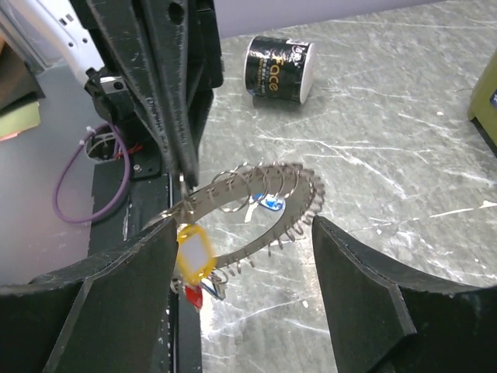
Prompt: To shift a zoomed-in viewing window from the black cup at (x=277, y=70) over to the yellow tag at (x=192, y=250), would the window move left or right?
Response: left

Prompt: To bring the black cup at (x=277, y=70) horizontally closer to the yellow tag at (x=192, y=250), is moving it rightward in the image the wrong way?
Response: yes

Prompt: Does the black cup at (x=277, y=70) fail to be farther from the camera than the yellow tag at (x=192, y=250)?
Response: no

Prompt: If two balls were rolled at equal speed straight from the camera, one to the yellow tag at (x=192, y=250) and one to the black cup at (x=277, y=70), which object would be hit first, the yellow tag at (x=192, y=250) or the black cup at (x=277, y=70)?
Response: the yellow tag

